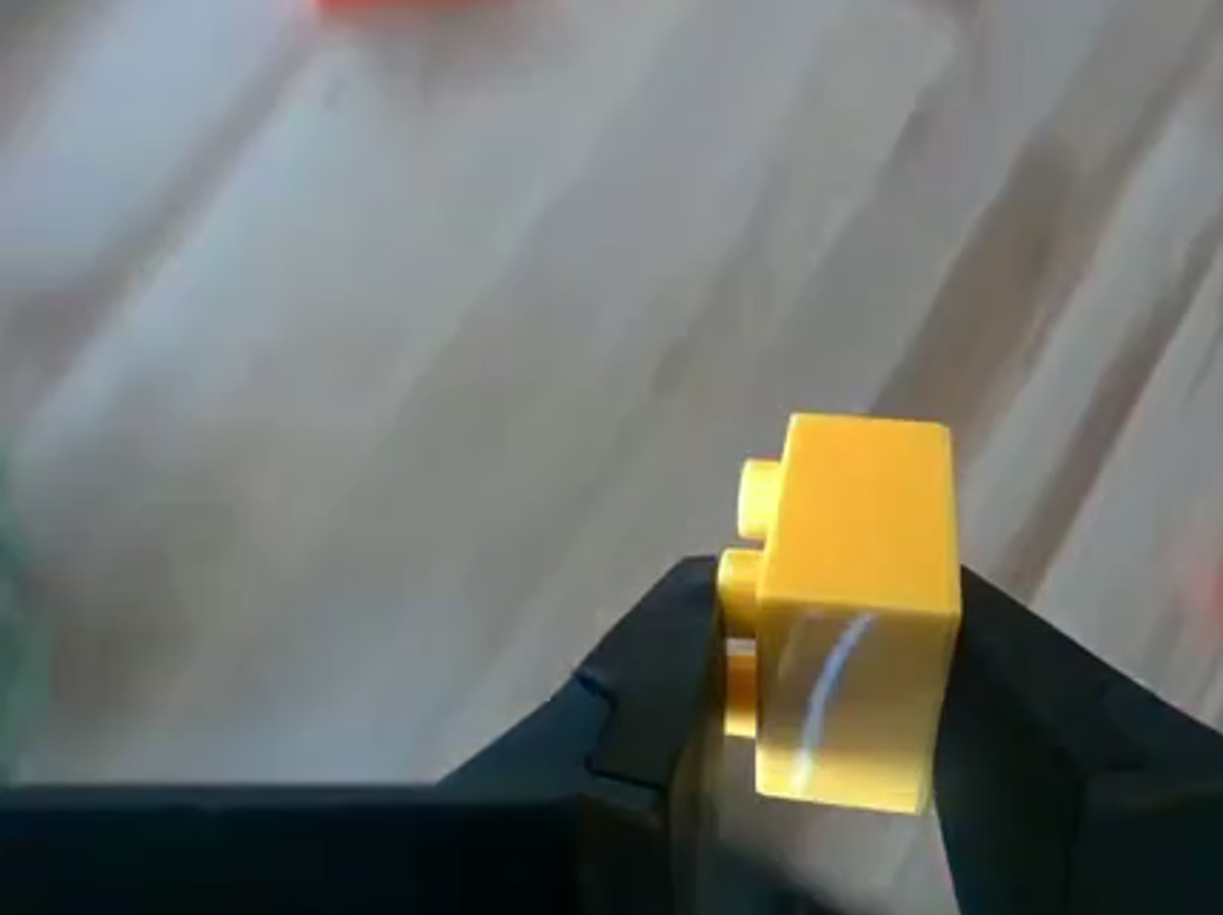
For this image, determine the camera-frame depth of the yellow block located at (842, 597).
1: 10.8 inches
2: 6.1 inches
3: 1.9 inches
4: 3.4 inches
4

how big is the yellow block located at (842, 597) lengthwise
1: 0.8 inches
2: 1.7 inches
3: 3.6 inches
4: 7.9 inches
2

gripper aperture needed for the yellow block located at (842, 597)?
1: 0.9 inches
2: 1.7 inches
1

